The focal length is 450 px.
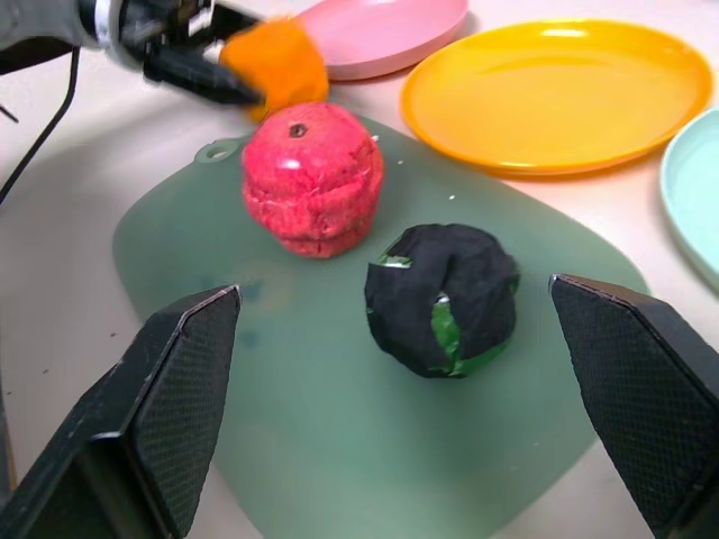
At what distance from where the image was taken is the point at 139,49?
28.2cm

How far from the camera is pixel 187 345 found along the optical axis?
7.1 cm

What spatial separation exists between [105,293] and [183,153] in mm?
147

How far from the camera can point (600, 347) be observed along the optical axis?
0.08 meters

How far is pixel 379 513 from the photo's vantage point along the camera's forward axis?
0.16m

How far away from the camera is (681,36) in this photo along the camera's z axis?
348 mm

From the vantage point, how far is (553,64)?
1.129 ft

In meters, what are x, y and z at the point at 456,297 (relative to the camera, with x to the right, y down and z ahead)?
(0.037, 0.010, 0.158)

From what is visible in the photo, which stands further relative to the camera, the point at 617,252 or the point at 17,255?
the point at 17,255

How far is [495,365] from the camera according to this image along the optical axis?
0.622 feet

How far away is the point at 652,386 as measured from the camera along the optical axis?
6.7cm

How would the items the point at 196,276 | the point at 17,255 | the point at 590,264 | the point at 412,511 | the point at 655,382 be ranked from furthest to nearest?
1. the point at 17,255
2. the point at 196,276
3. the point at 590,264
4. the point at 412,511
5. the point at 655,382

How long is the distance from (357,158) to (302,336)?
0.09 meters

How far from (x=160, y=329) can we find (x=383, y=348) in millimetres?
119

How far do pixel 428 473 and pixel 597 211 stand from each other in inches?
6.53

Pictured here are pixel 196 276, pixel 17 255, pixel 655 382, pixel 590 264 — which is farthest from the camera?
pixel 17 255

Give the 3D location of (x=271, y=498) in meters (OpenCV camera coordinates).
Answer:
(-0.032, 0.089, 0.170)

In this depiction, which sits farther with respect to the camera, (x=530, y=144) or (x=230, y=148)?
(x=230, y=148)

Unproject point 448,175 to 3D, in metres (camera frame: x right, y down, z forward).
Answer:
(0.060, -0.059, 0.281)

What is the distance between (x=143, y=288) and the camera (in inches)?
10.50

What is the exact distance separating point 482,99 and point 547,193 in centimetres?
11.7

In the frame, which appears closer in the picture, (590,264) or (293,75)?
(590,264)
